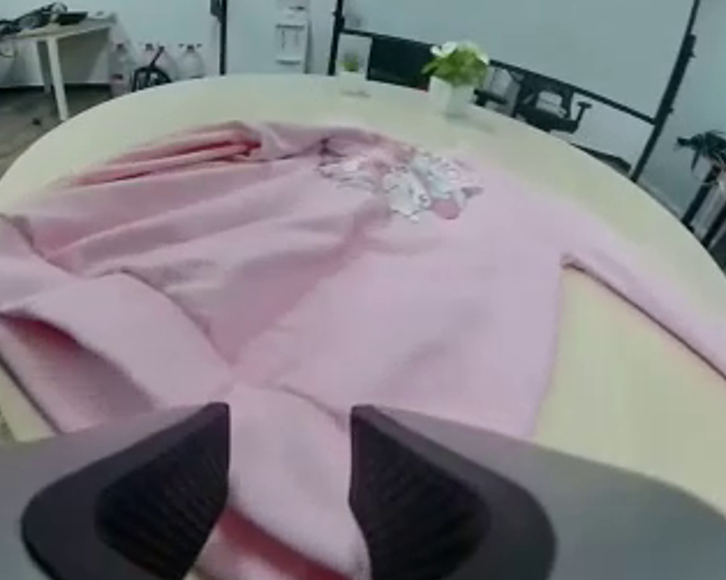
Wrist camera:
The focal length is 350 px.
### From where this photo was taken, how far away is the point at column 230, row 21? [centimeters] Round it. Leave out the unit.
228

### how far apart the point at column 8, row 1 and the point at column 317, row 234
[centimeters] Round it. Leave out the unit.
452

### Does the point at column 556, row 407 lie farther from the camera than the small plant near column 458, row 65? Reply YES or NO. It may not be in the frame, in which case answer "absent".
NO

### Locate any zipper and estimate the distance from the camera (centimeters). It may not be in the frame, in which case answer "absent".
absent

